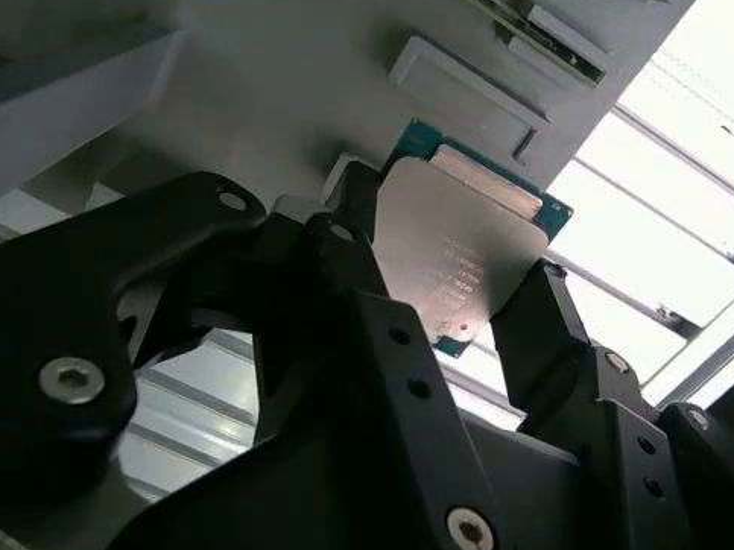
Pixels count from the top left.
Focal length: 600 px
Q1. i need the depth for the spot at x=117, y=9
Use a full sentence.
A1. The depth of the spot at x=117, y=9 is 0.208 metres.

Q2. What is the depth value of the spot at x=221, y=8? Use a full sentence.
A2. The scene depth at the spot at x=221, y=8 is 0.205 metres.

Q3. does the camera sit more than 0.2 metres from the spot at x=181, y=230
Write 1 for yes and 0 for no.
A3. 0

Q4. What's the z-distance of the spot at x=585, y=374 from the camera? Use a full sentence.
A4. The distance from the camera to the spot at x=585, y=374 is 0.112 metres.

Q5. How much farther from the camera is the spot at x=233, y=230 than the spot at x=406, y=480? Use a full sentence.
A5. How much farther the spot at x=233, y=230 is than the spot at x=406, y=480 from the camera: 0.039 metres.

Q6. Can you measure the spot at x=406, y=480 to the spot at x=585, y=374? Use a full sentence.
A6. The vector from the spot at x=406, y=480 to the spot at x=585, y=374 has a length of 0.062 metres.

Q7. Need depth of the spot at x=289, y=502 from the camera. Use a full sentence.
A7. The z-distance from the camera to the spot at x=289, y=502 is 0.066 metres.

